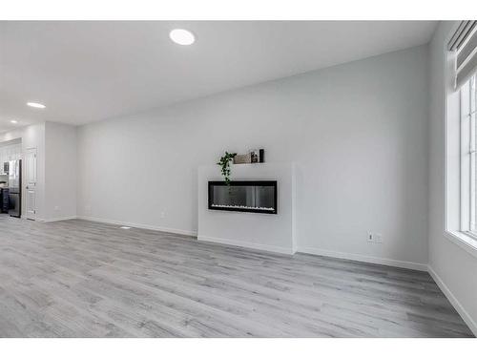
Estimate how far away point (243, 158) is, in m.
3.545
